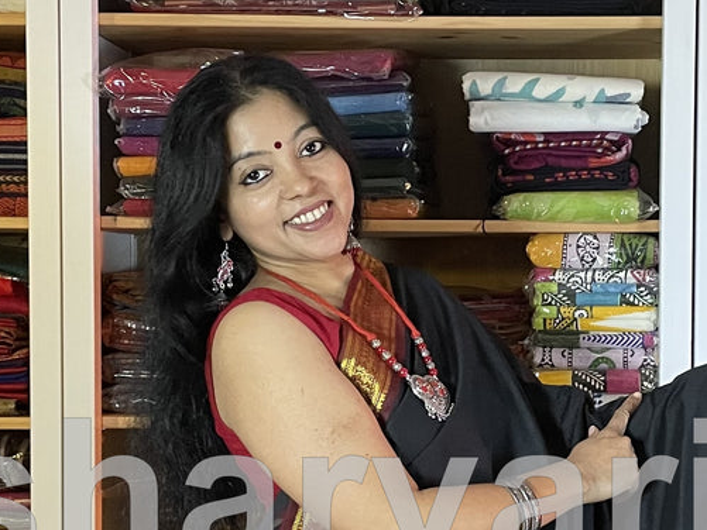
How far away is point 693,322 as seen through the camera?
2.35 meters

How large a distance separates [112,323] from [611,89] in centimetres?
91

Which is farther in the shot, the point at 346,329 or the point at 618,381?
the point at 618,381

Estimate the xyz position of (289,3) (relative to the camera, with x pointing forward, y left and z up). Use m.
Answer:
(2.47, 0.10, 0.42)

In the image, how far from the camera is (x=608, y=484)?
163cm

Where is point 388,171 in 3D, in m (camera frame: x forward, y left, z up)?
(2.47, -0.06, 0.15)

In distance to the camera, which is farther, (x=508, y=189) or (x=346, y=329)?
(x=508, y=189)

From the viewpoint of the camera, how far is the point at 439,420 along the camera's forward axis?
1.65 m

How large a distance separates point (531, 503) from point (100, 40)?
130 centimetres

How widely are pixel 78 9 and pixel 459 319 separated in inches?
38.1

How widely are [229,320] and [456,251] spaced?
1246 mm

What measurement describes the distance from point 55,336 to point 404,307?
87 cm

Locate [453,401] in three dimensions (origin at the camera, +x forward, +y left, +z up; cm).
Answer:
(169, -11, -16)

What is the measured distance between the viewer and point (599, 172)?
2443 millimetres

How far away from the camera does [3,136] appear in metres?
2.53

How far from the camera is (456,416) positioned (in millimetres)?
1671

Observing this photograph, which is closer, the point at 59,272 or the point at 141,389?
the point at 141,389

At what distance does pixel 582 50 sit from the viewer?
267 centimetres

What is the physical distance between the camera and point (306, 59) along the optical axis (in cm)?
248

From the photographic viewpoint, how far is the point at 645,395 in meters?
1.71

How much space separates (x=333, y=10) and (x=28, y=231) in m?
0.61
